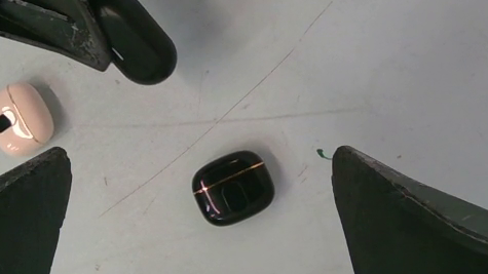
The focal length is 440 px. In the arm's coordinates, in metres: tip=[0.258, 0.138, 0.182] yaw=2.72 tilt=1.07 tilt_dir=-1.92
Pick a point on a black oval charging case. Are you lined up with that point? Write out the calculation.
Black oval charging case: at (231, 185)
Going straight down, the gripper lands at: (233, 170)
Offset right in the image ≈ -0.001 m
Offset up in the image ≈ -0.009 m
Image right, in the arm's axes = (cos(yaw), sin(yaw)) = (cos(2.72), sin(2.72)) = (-0.912, 0.409)
Image up, in the arm's axes = (-sin(yaw), cos(yaw)) = (-0.409, -0.912)
Move = offset right × image right + offset up × image up = -0.001 × (-0.912, 0.409) + (-0.009) × (-0.409, -0.912) = (0.005, 0.008) m
New position = tip + move = (0.258, 0.138) + (0.005, 0.008) = (0.263, 0.146) m
Distance to move = √(0.005² + 0.008²) = 0.009 m
Lined up (within 0.02 m)? 0.009 < 0.02, so yes
